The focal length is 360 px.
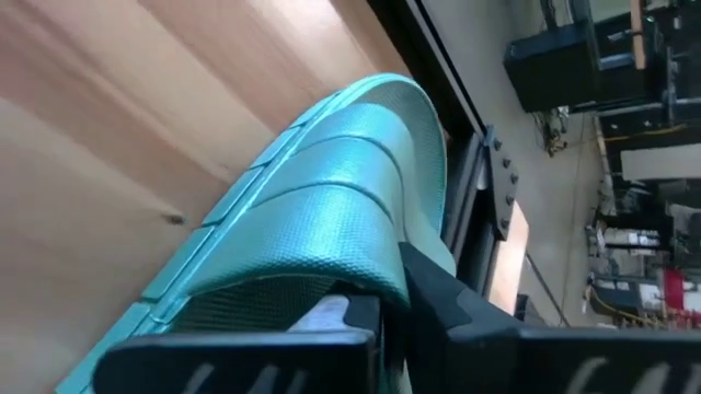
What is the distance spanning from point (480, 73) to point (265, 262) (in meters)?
2.38

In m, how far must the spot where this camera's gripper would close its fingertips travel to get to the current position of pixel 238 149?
0.07

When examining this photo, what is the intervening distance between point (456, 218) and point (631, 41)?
10.146ft

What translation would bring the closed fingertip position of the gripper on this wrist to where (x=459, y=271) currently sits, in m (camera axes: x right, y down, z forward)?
(0.057, 0.031, 0.126)

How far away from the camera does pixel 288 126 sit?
14.6 centimetres

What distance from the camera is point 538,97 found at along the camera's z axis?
259.3 cm

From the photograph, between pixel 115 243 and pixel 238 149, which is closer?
pixel 115 243

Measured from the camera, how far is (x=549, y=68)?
7.800ft

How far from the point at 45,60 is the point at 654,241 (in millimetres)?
4978

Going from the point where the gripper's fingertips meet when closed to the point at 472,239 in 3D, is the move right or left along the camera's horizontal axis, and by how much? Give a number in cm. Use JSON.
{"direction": "right", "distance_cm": 6.9}

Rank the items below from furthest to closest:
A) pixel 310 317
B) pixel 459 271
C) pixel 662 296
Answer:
1. pixel 662 296
2. pixel 459 271
3. pixel 310 317

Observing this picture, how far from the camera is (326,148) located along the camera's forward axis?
0.380ft

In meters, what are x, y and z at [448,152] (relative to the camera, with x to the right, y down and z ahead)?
(0.061, -0.030, 0.237)

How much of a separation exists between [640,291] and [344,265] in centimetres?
478.9

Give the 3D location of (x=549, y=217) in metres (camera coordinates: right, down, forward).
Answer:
(1.707, 0.176, 3.149)

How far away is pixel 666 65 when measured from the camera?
3127 mm

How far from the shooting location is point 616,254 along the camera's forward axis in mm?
3993

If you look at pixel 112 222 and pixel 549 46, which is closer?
pixel 112 222

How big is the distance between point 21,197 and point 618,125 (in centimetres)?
485.6

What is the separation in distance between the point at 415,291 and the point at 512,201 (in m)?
0.22

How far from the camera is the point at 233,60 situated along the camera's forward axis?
12.9cm

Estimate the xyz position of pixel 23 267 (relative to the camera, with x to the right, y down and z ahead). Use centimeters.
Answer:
(-8.0, 1.7, 8.4)

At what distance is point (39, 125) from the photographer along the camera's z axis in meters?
0.09

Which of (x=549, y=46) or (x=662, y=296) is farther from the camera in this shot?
(x=662, y=296)

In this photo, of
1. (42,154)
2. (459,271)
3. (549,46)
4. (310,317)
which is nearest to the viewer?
(310,317)

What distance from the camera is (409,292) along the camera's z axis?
0.08 metres

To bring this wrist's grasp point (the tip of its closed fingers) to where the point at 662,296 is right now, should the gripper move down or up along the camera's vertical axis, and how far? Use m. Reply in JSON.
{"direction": "down", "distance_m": 0.993}
